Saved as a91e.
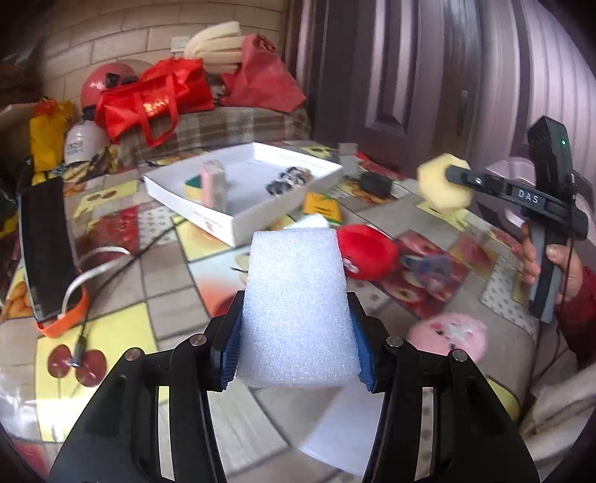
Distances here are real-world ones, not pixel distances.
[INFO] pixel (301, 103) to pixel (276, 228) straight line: 68.2 cm
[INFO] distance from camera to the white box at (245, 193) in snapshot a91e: 38.2 cm
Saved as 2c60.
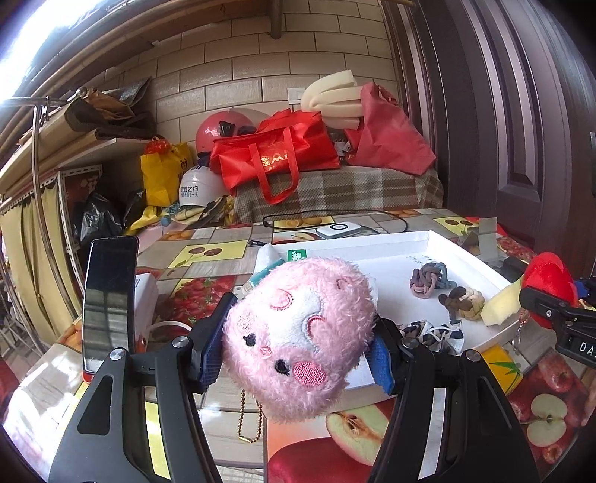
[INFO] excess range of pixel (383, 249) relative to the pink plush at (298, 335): 28.8 cm
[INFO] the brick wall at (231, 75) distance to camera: 84.0 cm
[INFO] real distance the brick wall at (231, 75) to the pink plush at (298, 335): 116.5 cm
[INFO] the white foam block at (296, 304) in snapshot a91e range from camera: 10.4 cm
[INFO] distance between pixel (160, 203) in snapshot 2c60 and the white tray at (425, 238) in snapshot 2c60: 88.8 cm
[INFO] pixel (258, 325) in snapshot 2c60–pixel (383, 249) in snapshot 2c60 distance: 32.8 cm
